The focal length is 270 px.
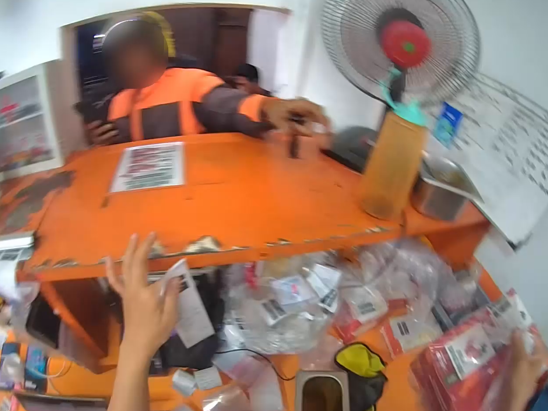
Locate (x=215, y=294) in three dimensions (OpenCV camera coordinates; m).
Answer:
(-0.144, 0.217, 0.630)

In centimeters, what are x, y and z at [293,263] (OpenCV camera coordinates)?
(4.4, 12.7, 58.7)

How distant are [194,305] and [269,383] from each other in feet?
1.124

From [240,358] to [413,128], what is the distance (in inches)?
24.34

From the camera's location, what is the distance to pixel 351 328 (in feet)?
2.073

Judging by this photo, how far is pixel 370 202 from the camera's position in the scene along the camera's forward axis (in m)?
0.499

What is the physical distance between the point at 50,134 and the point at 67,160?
9.3 centimetres

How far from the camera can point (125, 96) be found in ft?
2.549

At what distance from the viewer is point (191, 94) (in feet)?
2.552

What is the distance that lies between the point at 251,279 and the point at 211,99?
517 mm

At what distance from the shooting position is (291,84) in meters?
0.714

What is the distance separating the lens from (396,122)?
396 millimetres

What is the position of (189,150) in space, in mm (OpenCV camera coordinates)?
(-201, -137, 622)

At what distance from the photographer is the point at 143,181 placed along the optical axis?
1.644 ft

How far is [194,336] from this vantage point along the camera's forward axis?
38.9 cm

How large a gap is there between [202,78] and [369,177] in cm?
58.9

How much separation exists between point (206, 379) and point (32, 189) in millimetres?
611

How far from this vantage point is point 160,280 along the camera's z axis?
304 mm
